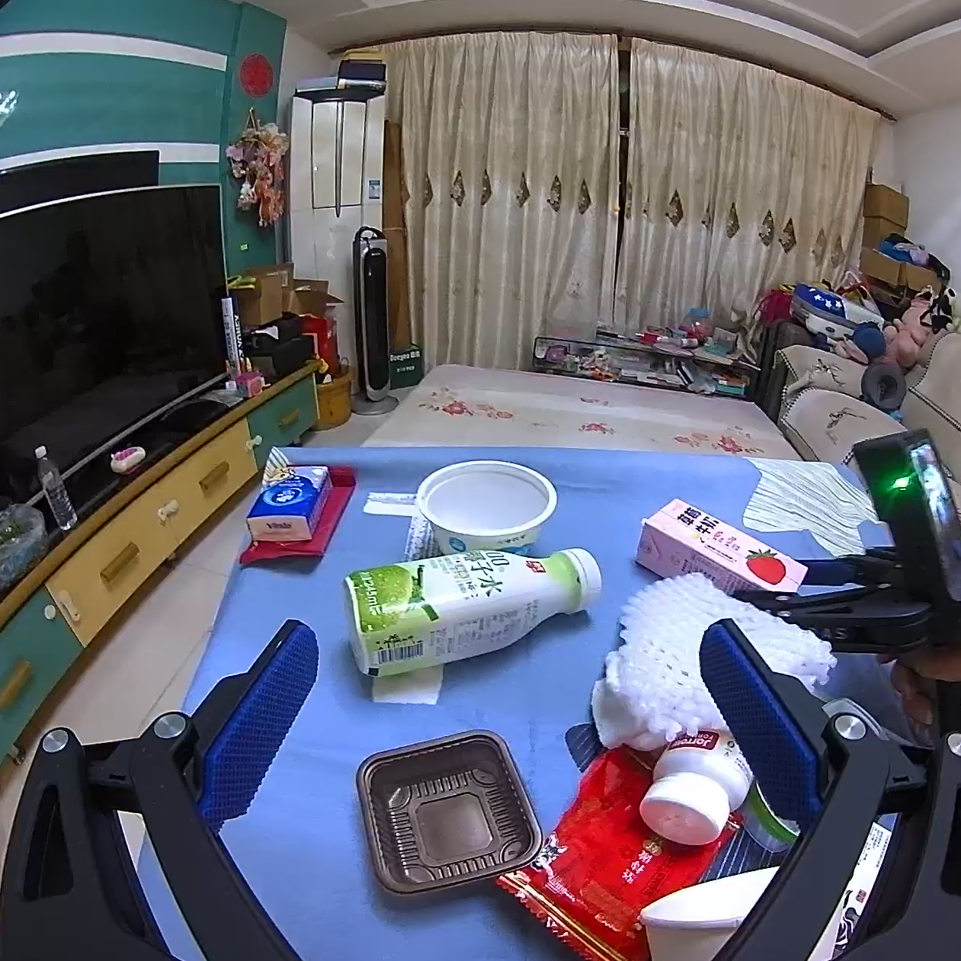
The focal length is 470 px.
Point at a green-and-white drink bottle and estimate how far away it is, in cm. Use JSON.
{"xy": [461, 607], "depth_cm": 23.4}
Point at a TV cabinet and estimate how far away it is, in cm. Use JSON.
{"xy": [148, 530], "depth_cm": 111.9}
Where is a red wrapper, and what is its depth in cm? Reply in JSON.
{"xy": [606, 858], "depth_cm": 14.6}
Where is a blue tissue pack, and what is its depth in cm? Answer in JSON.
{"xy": [289, 504], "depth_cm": 33.3}
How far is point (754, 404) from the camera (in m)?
2.23
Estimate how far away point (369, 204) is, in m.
2.04
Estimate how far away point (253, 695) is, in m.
0.08
